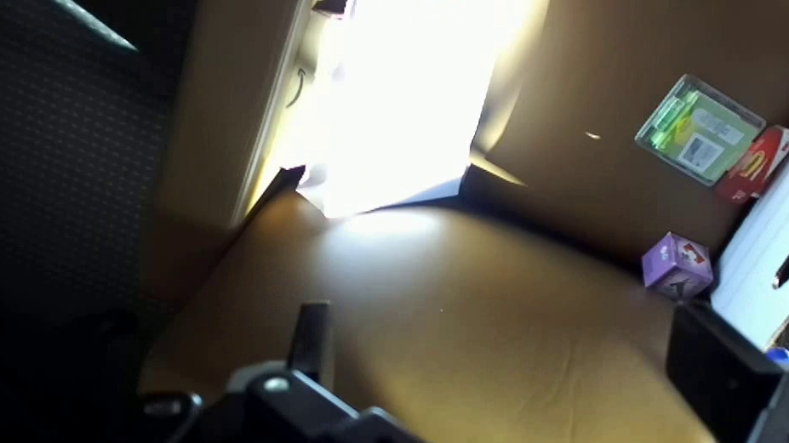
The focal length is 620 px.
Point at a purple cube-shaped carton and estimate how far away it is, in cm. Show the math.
Location: (678, 266)
Opposite edges: (666, 297), (689, 240)
Apparent size = √((689 - 666)² + (297 - 240)²) = 61 px
Real size ≈ 8.2 cm
Depth = focal length · real size / apparent size = 620 · 8.2 / 61 = 83.3 cm
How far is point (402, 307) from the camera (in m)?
0.66
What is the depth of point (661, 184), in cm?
81.8
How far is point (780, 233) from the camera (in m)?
0.72
